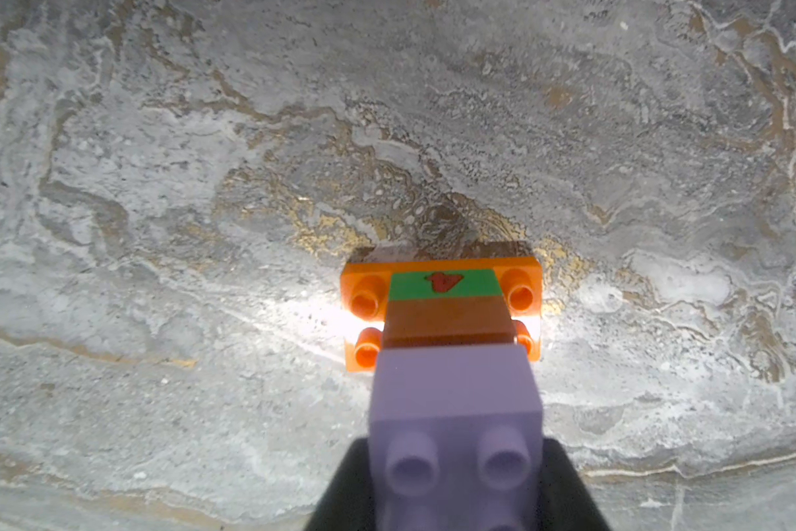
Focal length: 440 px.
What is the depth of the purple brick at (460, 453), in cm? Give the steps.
Actual size ≈ 3.0 cm
Edges: (370, 458), (541, 450)
Size in pixels = sqrt((541 - 370)^2 + (458 - 450)^2) = 171 px
Depth = focal length * actual size / size in pixels = 440 * 3.0 / 171 = 7.7 cm
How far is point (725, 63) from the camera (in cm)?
13.5
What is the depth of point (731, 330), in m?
0.16
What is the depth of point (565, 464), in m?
0.08
